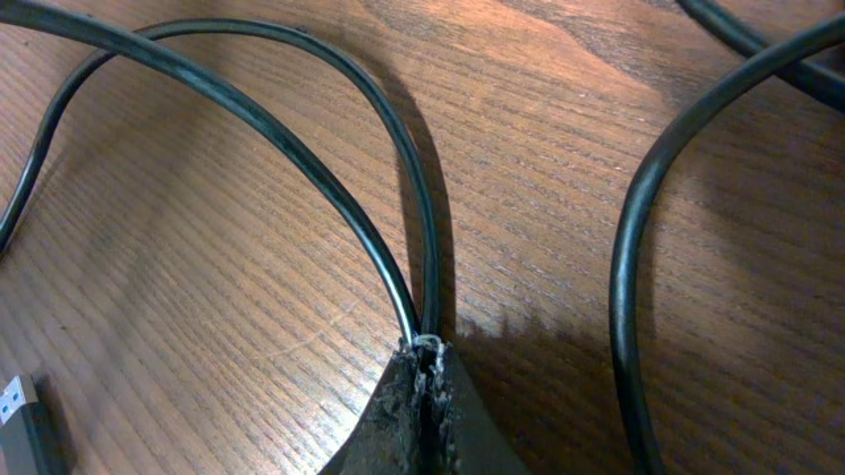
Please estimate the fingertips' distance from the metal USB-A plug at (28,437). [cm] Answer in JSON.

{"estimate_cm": 12.9}

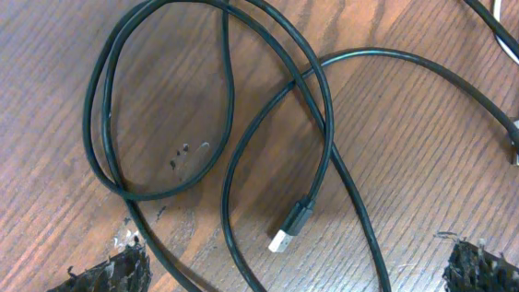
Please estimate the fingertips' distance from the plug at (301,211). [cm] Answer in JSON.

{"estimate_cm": 6.8}

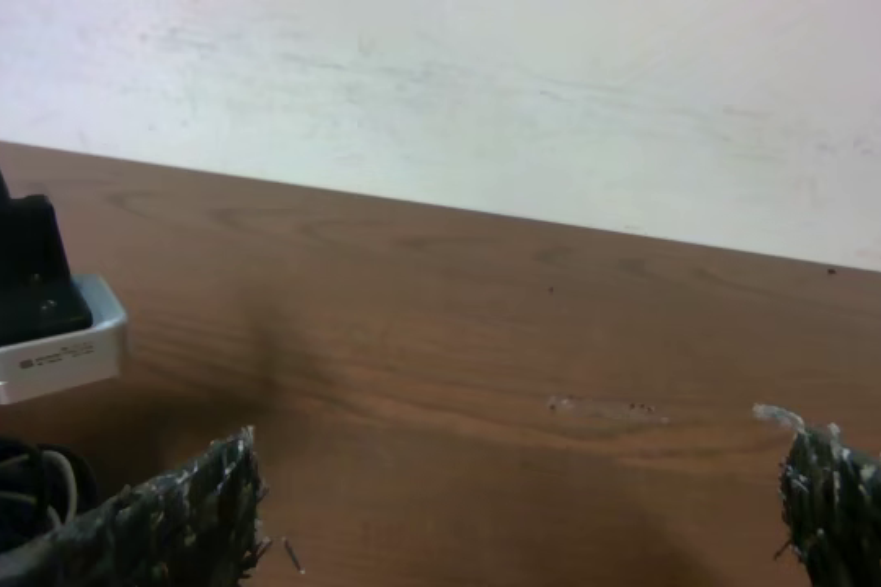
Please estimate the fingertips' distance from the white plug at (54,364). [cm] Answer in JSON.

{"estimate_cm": 17.8}

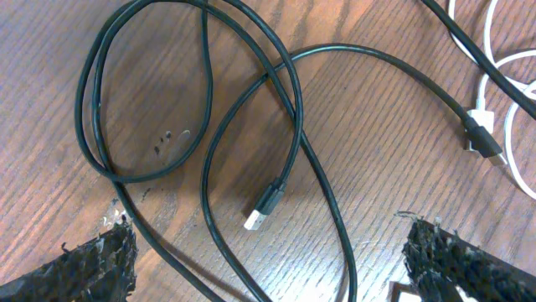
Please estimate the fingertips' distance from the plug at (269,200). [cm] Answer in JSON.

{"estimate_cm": 6.5}

